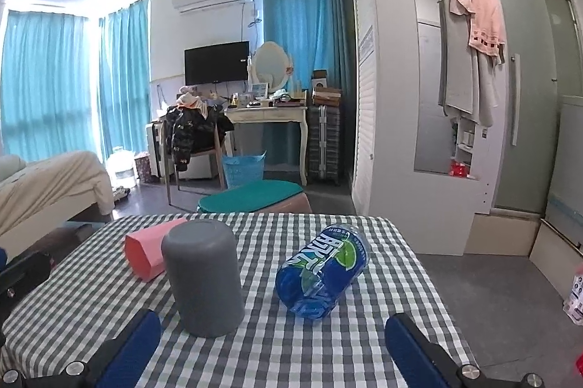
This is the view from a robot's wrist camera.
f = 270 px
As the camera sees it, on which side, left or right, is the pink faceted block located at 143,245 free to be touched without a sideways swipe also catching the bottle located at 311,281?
Left.
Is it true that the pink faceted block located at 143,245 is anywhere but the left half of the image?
No.
